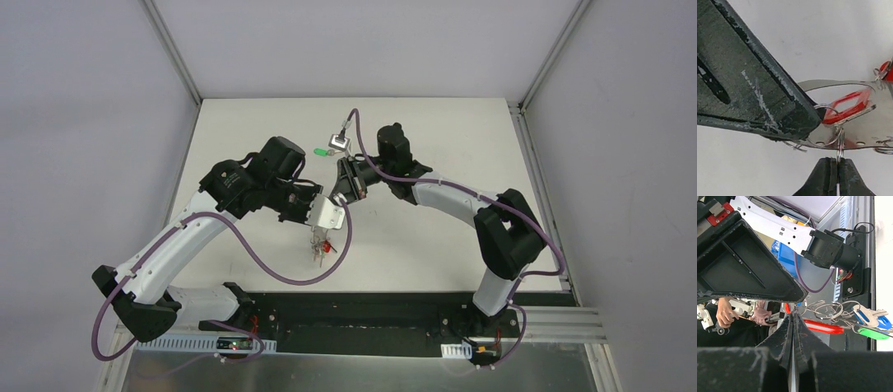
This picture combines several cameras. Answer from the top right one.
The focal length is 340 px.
z offset the surface at 791,8 from the surface at 702,67 - 0.252 m.
distance camera to the surface at 887,20 - 0.342 m.
d(the surface at 800,18, the surface at 711,7) - 0.260 m.
the surface at 743,106 z distance from camera - 0.137 m.
